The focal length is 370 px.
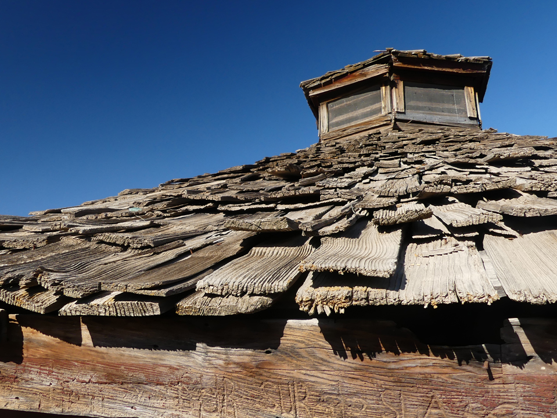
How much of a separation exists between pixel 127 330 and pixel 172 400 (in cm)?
45

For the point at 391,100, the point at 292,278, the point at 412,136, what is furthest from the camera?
the point at 391,100

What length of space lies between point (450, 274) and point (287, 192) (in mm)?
1487

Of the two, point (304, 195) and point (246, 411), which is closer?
point (246, 411)

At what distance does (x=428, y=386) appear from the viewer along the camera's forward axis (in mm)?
1691

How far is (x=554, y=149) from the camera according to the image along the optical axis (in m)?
3.91

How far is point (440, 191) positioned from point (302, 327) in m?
1.35

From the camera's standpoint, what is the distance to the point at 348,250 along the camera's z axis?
1800mm

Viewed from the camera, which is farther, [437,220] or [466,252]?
[437,220]

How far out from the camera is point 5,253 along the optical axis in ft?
8.09

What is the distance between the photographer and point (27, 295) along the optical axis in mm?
1848

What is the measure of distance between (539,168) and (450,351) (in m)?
2.36

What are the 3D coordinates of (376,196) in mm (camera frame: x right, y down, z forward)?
(672, -85, 2633)

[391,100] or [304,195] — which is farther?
[391,100]

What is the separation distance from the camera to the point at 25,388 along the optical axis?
2167mm

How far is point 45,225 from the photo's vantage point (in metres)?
3.27

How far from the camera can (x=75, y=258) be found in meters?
2.21

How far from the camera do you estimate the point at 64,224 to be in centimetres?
304

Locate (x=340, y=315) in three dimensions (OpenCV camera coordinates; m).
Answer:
(0.29, 0.52, 1.82)

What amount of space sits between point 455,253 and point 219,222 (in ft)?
5.57

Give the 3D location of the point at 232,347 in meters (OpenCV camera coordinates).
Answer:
(-0.24, 0.72, 1.89)

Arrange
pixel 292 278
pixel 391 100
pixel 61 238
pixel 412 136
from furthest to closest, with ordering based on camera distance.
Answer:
pixel 391 100, pixel 412 136, pixel 61 238, pixel 292 278

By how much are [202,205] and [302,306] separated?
213 centimetres
